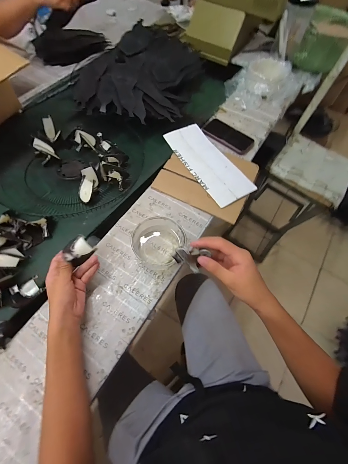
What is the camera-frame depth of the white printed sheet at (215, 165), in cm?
63.9
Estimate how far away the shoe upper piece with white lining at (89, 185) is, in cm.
59.7
